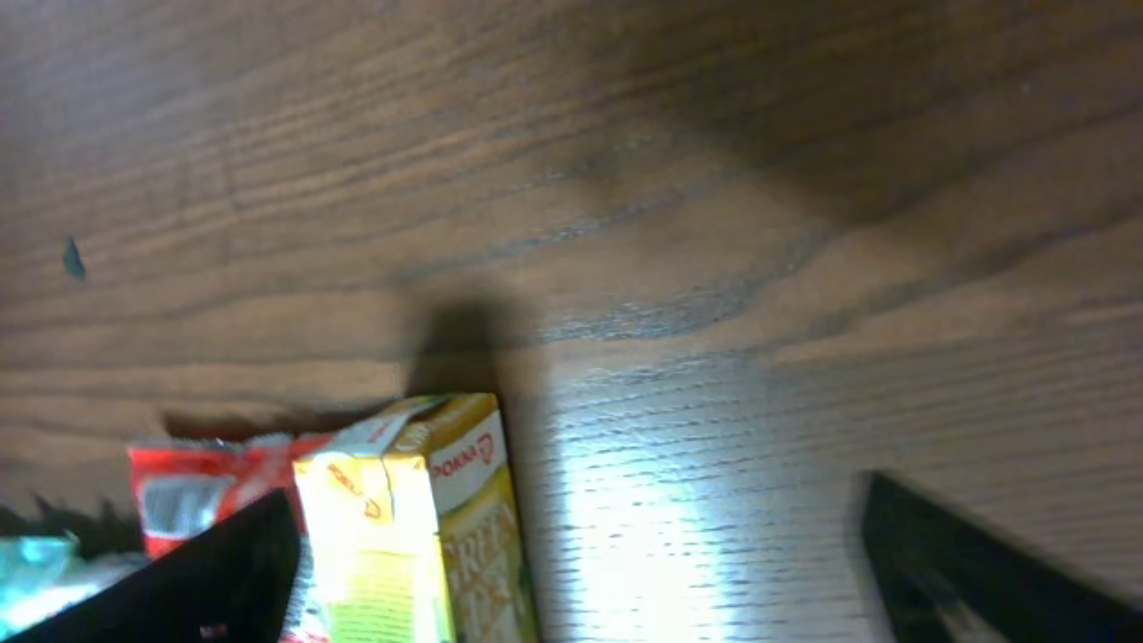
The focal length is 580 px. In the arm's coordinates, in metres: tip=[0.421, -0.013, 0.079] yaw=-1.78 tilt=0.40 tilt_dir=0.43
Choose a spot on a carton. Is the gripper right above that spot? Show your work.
Carton: at (406, 481)
Spot straight below the gripper: (638, 402)
Error right in the image ~ -0.049 m
Error up in the image ~ -0.010 m
Image right, in the arm's axes = (cos(yaw), sin(yaw)) = (cos(-1.78), sin(-1.78)) = (-0.208, -0.978)
Image up, in the arm's axes = (-sin(yaw), cos(yaw)) = (0.978, -0.208)
Move = error right * image right + error up * image up = -0.049 * (-0.208, -0.978) + (-0.010) * (0.978, -0.208) = (0.000, 0.050) m
Target = tip + move = (0.421, -0.013) + (0.000, 0.050) = (0.421, 0.037) m
Distance to move = sqrt(0.000**2 + 0.050**2) = 0.050 m
Lined up (within 0.02 m)? 0.050 >= 0.02, so no
